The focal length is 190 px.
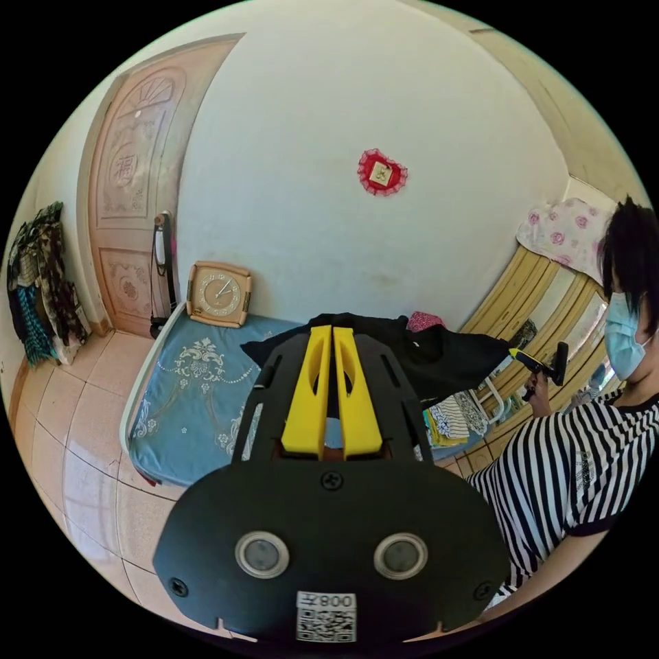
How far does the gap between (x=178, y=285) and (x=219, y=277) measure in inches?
13.04

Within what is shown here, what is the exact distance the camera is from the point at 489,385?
1.301 m

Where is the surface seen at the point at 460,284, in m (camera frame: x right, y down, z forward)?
(1.027, -0.403, 1.337)

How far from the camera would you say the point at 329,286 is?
3.901 feet

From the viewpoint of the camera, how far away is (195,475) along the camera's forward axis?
0.492m

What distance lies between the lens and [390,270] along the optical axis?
46.12 inches

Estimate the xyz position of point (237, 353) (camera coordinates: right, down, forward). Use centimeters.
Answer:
(-53.1, 10.4, 97.2)

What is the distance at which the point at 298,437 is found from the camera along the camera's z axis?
62 mm

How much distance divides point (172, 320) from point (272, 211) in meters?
0.792

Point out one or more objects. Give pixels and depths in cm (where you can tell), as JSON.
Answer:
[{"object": "clock", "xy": [219, 294], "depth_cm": 99.7}, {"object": "black short sleeve shirt", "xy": [439, 354]}, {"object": "blue patterned sheet", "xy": [185, 390], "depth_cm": 70.8}]

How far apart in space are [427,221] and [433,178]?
266 millimetres

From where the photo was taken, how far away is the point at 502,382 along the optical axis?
1221 millimetres

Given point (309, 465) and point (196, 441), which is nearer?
point (309, 465)

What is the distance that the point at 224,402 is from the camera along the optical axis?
761 millimetres

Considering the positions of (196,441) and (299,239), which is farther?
(299,239)

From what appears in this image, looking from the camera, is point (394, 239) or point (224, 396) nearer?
point (224, 396)

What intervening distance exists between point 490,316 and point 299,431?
1973mm

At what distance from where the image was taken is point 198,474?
500mm
